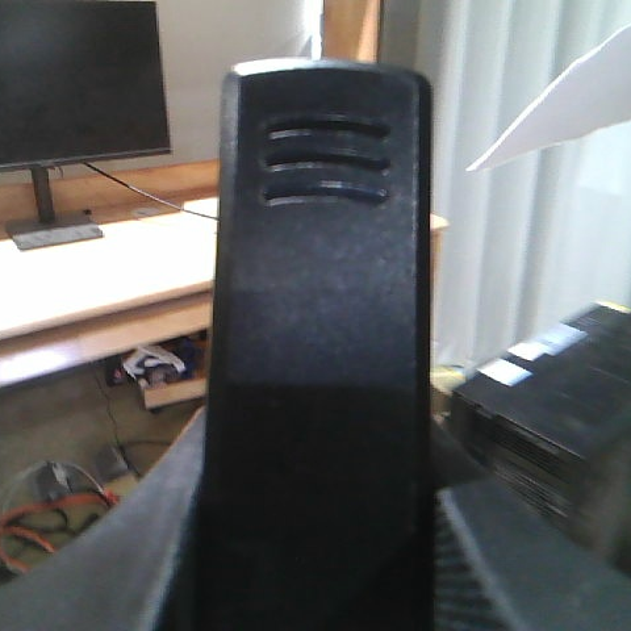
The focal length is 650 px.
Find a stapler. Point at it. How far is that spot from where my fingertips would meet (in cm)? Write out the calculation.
Where the fingertips would meet: pixel (313, 452), depth ≈ 12.0 cm
Stapler: pixel (321, 327), depth ≈ 9.9 cm
Ahead = object depth − fingertip depth = 9.9 − 12.0 = -2.1 cm
Right of the fingertips ≈ 0.1 cm
Down from the fingertips ≈ -2.4 cm
Distance = √(ahead² + right² + down²) = √((-2.1)² + 0.1² + (-2.4)²) = 3.2 cm
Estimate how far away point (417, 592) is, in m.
0.092
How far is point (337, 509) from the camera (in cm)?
9.4
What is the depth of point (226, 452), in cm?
9.4
